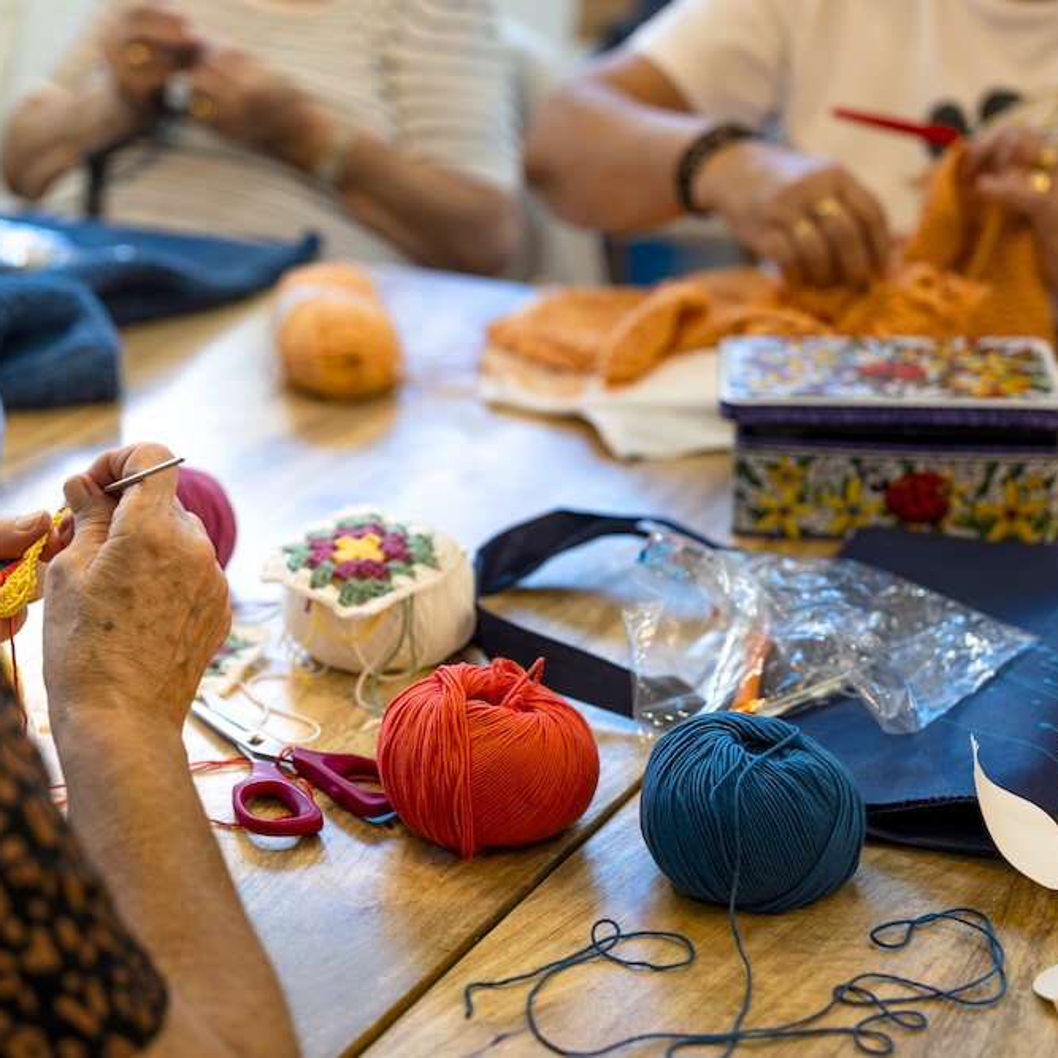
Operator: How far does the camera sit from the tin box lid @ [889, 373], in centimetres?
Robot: 120 cm
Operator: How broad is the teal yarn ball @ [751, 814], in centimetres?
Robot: 9 cm
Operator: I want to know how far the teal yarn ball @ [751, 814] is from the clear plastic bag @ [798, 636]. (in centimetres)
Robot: 20 cm
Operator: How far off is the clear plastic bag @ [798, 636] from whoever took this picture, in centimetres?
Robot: 106 cm
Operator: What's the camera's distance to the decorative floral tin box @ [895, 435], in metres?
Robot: 1.17 m
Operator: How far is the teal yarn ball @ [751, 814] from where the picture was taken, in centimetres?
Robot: 87 cm
